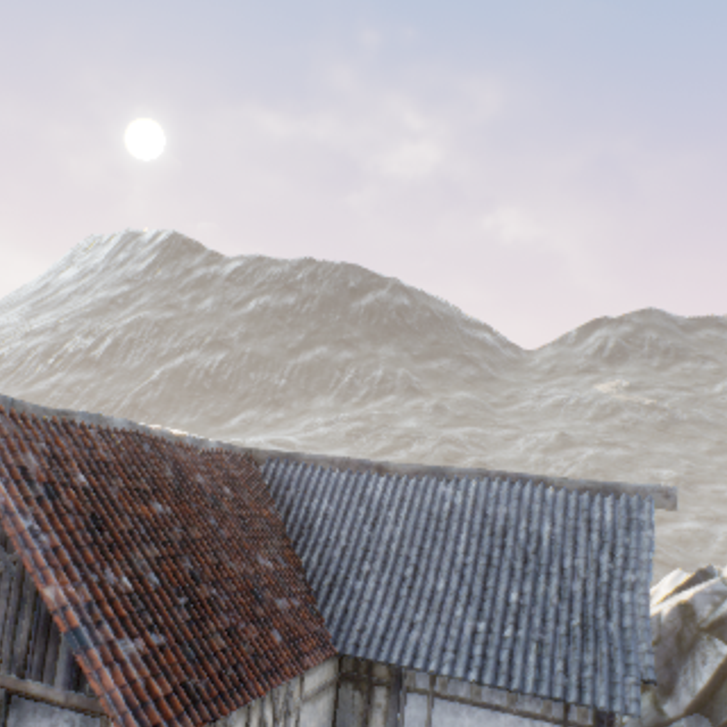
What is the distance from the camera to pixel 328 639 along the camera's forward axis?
10905 mm

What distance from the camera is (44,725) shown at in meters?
7.17

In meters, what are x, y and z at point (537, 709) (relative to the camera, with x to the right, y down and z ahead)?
(2.56, 5.26, 10.84)

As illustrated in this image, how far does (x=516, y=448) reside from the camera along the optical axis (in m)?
81.2

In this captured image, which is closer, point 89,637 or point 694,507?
point 89,637

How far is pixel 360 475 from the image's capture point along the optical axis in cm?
1378

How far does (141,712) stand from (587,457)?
75.1 metres

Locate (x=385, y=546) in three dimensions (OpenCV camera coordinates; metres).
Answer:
(0.32, 3.23, 12.36)

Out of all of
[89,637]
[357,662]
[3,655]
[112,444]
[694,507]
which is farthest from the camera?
[694,507]

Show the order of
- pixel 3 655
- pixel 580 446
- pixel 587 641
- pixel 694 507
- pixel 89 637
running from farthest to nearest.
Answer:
pixel 580 446 → pixel 694 507 → pixel 587 641 → pixel 3 655 → pixel 89 637

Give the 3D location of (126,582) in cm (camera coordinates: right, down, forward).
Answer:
(-258, 242, 751)

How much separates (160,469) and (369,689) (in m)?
4.96

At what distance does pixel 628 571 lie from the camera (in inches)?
449

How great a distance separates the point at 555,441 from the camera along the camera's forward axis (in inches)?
3211

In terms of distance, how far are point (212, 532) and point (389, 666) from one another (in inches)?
148

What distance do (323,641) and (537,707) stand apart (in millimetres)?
3332

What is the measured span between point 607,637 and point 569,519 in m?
2.21

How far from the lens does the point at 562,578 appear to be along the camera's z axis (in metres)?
11.5

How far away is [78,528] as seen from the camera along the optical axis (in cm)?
756

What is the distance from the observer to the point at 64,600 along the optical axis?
6.43 metres

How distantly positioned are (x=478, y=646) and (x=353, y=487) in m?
3.87

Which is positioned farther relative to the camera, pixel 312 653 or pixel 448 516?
pixel 448 516

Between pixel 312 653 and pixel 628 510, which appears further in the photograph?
pixel 628 510
